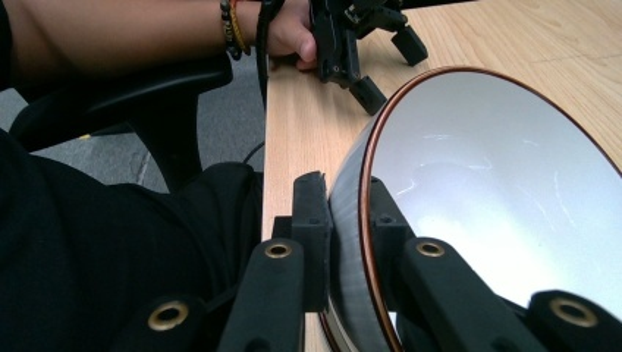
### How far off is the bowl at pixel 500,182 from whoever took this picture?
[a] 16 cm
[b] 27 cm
[a] 16 cm

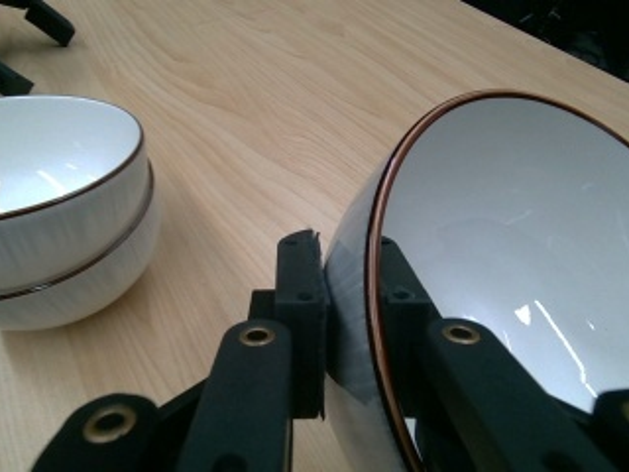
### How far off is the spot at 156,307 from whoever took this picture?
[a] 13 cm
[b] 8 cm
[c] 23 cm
[c] 23 cm

